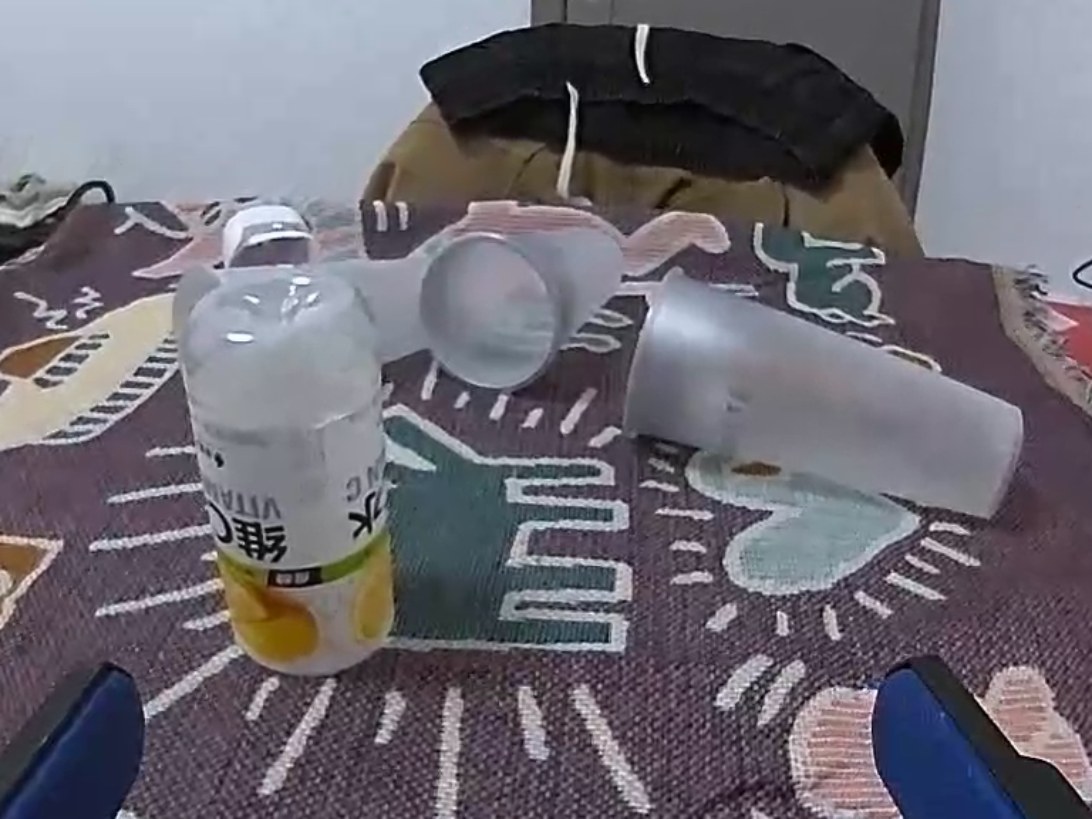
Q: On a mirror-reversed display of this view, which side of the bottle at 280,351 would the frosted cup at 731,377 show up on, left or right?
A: left
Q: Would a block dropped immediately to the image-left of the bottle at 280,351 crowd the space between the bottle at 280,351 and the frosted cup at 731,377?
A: no
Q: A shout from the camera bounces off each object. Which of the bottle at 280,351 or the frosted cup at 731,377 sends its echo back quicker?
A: the bottle
